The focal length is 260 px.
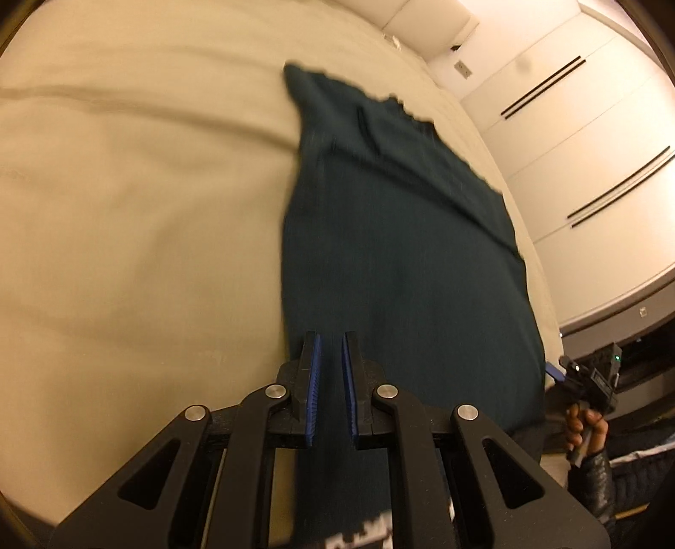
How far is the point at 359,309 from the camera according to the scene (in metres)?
0.181

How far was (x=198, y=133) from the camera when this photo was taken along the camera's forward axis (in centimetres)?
17.0

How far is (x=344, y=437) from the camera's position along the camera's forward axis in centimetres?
14.2

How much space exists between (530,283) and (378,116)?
0.527 meters

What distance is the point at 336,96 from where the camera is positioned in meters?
0.292

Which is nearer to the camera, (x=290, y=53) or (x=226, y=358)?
(x=226, y=358)

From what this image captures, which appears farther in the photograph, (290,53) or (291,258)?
(290,53)

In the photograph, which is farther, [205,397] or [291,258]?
[291,258]

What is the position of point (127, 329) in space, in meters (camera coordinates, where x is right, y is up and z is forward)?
(-0.109, -0.028, 0.103)

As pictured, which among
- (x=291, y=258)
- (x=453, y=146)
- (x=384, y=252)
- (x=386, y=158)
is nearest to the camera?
(x=291, y=258)

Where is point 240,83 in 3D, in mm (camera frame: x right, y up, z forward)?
(-106, 213, 223)

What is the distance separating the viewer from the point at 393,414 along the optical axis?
0.240 feet

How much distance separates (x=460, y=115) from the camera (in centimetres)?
88.8

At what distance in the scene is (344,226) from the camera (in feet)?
0.677

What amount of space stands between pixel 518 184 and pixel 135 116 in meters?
2.047

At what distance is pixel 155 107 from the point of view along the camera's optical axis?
0.153 m

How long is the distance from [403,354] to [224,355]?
0.126 meters

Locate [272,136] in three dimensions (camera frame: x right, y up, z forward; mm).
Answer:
(-59, 127, 215)

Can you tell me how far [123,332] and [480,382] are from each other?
1.023 ft

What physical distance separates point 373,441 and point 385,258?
164 millimetres

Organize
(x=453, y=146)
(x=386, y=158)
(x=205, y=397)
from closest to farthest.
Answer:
1. (x=205, y=397)
2. (x=386, y=158)
3. (x=453, y=146)

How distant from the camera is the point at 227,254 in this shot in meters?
0.154

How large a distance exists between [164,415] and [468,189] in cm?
51.1
